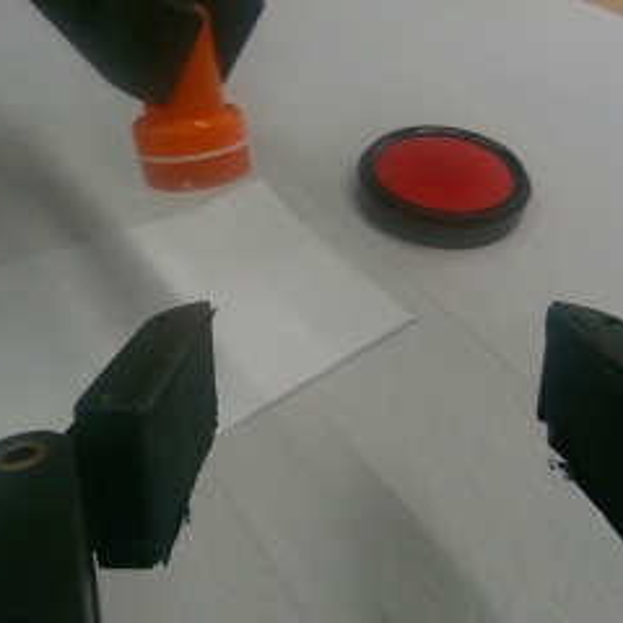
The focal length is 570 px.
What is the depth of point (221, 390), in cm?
16.6
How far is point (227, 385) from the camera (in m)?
0.167
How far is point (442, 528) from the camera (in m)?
0.140
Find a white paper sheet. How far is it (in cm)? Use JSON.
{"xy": [105, 323], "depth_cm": 18.2}
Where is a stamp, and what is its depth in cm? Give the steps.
Location: (193, 123)
Edges: (137, 117), (222, 92)
Apparent size = √((222 - 137)² + (117 - 92)²) = 89 px
Physical size ≈ 1.9 cm
Distance from the camera = focal length · physical size / apparent size = 570 · 1.9 / 89 = 12.2 cm
